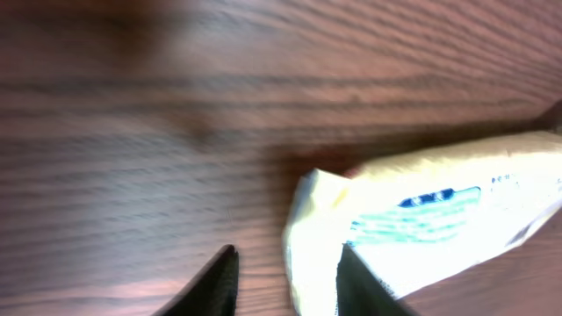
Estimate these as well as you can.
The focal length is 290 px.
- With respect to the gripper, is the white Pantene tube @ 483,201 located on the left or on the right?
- right
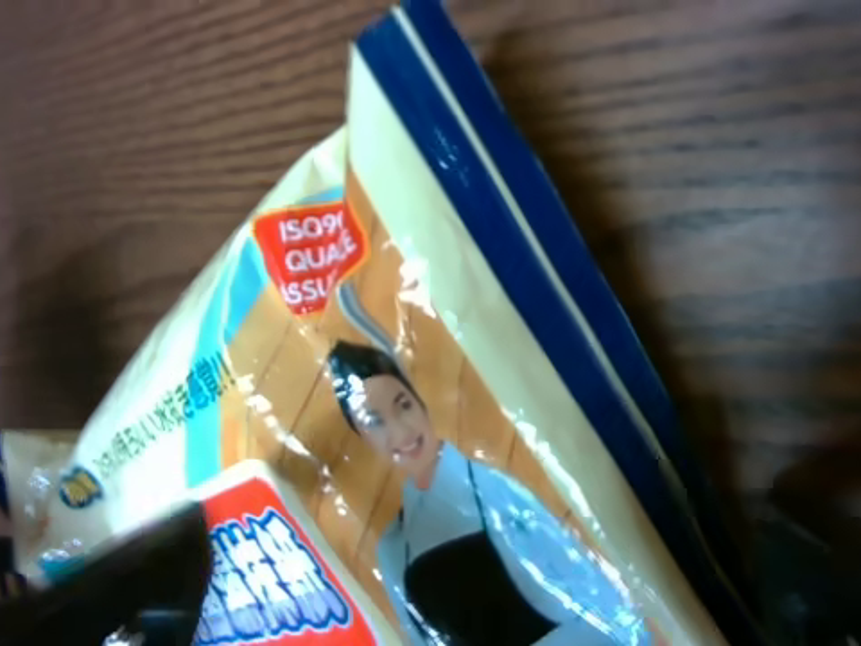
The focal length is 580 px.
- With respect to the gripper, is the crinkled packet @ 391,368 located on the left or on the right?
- left
